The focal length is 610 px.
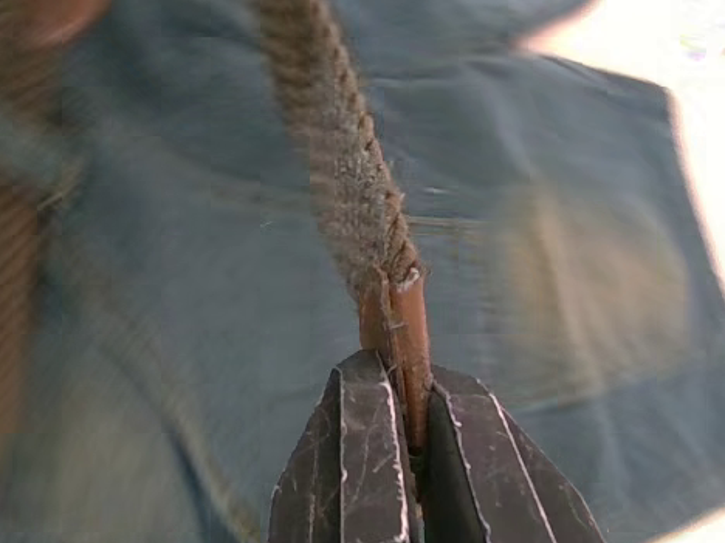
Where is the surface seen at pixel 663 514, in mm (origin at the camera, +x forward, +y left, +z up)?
(295, -149, -120)

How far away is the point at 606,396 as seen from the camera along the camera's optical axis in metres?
0.301

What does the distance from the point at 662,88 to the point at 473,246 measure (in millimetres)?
264

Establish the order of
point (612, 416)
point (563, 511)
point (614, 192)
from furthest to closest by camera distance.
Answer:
point (614, 192) > point (612, 416) > point (563, 511)

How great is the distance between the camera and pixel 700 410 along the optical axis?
342 mm

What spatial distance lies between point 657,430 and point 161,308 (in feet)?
0.843

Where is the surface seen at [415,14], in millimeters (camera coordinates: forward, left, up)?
(315, -27, 129)

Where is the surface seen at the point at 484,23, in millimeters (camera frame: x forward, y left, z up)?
(342, -67, 136)

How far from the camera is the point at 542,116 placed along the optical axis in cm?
35.4

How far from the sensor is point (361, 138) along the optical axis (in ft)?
0.315

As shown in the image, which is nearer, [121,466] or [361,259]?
[361,259]

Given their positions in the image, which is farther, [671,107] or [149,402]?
[671,107]

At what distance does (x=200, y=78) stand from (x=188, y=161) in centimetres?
3.6

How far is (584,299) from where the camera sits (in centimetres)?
32.1

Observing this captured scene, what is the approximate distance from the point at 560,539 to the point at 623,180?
36.5 cm

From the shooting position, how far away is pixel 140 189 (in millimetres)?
219

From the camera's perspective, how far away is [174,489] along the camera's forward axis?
187mm

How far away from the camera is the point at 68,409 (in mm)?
177

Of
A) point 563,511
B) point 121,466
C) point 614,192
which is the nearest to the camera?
point 563,511

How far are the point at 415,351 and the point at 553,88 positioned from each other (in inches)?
12.82

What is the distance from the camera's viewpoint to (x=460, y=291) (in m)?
0.275

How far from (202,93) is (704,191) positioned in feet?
1.208
